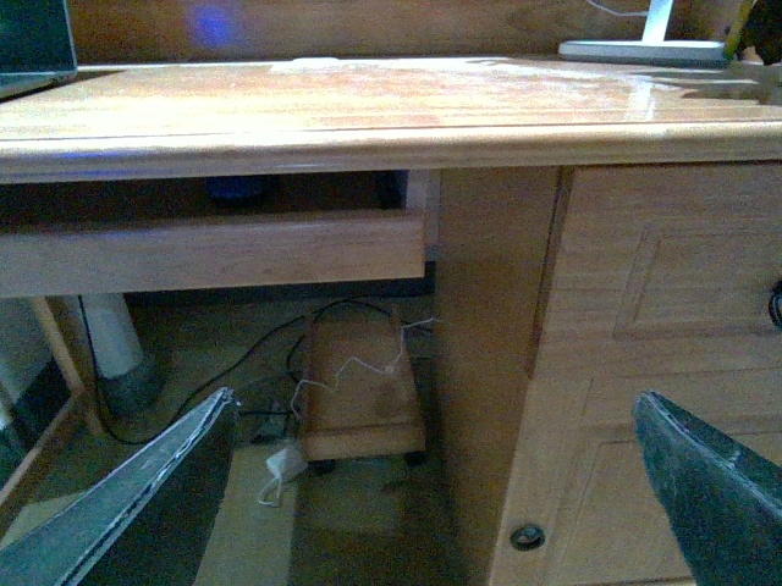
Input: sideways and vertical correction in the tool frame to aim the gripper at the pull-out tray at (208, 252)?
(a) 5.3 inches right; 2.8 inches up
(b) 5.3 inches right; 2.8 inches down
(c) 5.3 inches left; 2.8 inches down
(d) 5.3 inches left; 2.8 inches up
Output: c
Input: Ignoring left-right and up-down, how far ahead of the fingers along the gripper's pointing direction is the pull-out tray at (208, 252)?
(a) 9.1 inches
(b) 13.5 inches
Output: a
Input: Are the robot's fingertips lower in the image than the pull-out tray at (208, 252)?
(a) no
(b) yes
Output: b
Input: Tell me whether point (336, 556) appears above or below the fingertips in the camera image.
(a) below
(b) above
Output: a
